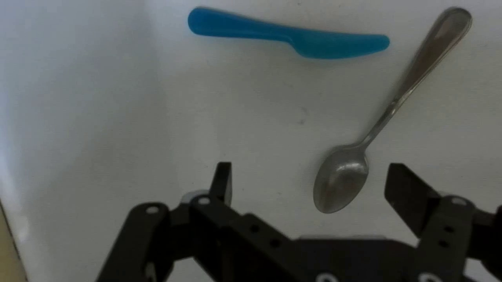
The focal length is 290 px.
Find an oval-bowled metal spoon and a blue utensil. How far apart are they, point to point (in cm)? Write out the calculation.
Oval-bowled metal spoon: at (342, 174), depth ≈ 26.6 cm
Blue utensil: at (318, 44), depth ≈ 24.3 cm
Difference in the image plane ≈ 11.6 cm
Depth difference = 26.6 - 24.3 = 2.3 cm
Total distance = sqrt(difference in the image plane^2 + depth difference^2) = sqrt(11.6^2 + 2.3^2) = 11.8 cm
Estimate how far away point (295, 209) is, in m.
0.294
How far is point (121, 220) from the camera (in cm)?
34.4
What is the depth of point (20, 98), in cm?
31.4
